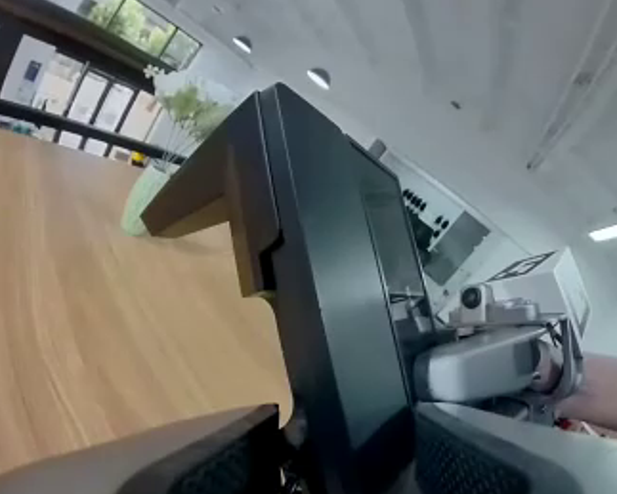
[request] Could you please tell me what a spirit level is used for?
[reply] A spirit level is used to check whether a surface is perfectly horizontal or vertical.
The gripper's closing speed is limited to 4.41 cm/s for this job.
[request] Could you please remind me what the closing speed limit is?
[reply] The closing speed limit is 4.41 cm/s.
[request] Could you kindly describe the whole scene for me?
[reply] The view is tilted, with a large dark, angular object in the middle and gripper fingers along the bottom edge. A wooden tabletop fills the left side, with a pale green vase holding a plant further back. Behind it are windows and a white ceiling with lights, and another device with a small round camera-like part is on the right.
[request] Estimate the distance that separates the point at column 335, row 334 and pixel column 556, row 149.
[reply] approx. 4.92 m
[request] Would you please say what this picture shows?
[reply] A tilted close-up view shows a dark, angular object between two gripper fingers above a wooden table.
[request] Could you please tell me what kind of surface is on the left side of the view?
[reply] A light wooden tabletop.
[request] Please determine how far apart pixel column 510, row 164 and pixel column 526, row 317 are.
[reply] approx. 5.69 m
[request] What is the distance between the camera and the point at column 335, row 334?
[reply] approx. 0.09 m
